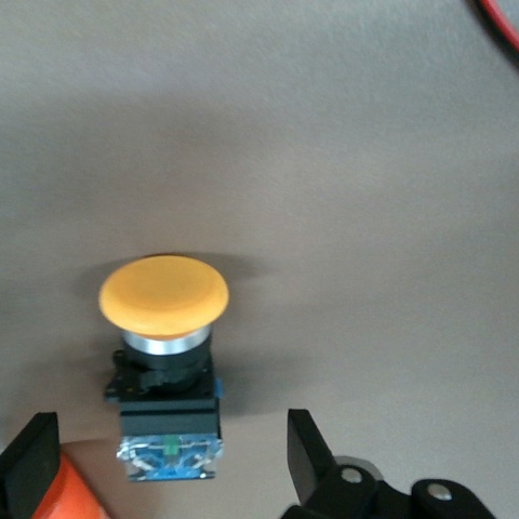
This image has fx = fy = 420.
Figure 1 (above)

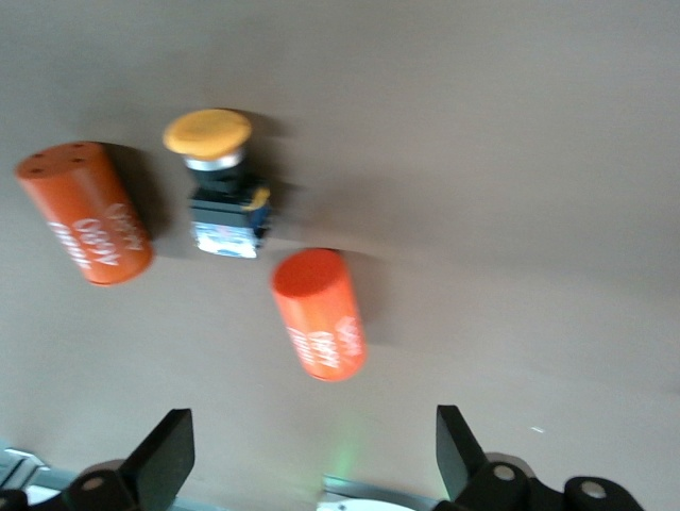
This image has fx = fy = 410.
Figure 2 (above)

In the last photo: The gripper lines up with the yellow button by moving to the left.
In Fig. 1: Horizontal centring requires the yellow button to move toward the right.
